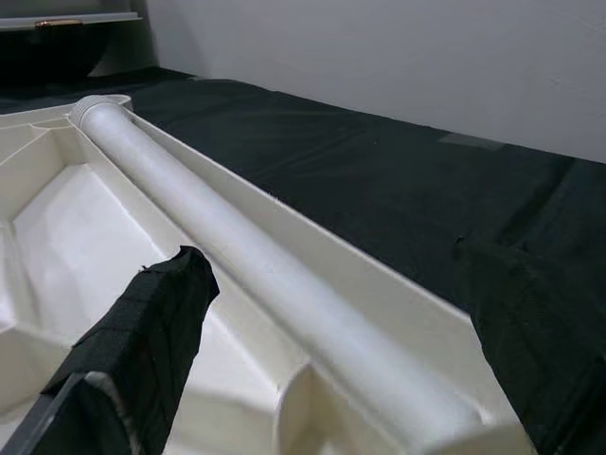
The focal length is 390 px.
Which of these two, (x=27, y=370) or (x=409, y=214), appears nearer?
(x=27, y=370)

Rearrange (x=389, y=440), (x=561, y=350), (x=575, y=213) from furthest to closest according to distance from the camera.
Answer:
1. (x=575, y=213)
2. (x=389, y=440)
3. (x=561, y=350)

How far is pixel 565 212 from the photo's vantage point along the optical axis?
29.3 cm

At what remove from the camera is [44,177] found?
0.995 feet

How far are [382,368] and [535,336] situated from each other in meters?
0.07

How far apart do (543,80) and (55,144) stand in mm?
458

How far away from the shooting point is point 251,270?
7.09 inches

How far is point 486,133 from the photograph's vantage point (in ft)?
1.46

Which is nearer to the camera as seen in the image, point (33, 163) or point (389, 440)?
point (389, 440)

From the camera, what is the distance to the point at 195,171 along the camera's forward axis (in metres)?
0.30

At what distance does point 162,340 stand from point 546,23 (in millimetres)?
454

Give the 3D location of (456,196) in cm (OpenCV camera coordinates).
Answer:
(11.9, -2.9, 31.8)

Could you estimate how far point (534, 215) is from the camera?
290 millimetres

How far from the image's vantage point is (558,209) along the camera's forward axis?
0.30 metres

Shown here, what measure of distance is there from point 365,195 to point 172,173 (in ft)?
0.49

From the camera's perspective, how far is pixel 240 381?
0.15 m

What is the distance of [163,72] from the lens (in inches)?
32.19

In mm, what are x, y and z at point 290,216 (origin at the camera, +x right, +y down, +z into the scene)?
(-12, -9, 231)

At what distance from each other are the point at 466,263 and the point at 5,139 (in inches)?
16.29

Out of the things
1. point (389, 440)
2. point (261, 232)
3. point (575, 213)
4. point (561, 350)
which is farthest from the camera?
point (575, 213)

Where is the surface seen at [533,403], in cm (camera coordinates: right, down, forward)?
(4.0, 3.0, 7.0)

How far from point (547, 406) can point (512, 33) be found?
0.43 metres
